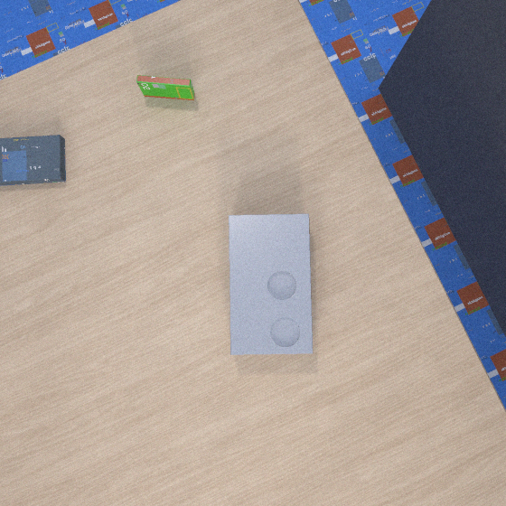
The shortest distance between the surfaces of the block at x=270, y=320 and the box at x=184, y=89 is 143 mm.
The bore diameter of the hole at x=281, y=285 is 29 mm.
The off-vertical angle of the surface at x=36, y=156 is 90 degrees.
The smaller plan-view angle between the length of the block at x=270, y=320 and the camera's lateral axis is 89 degrees.
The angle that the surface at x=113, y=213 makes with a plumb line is 90 degrees.
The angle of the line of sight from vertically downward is 5 degrees.
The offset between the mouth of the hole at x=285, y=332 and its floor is 4 mm.
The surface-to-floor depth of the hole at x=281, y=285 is 6 mm.
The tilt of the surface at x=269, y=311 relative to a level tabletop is 0 degrees.
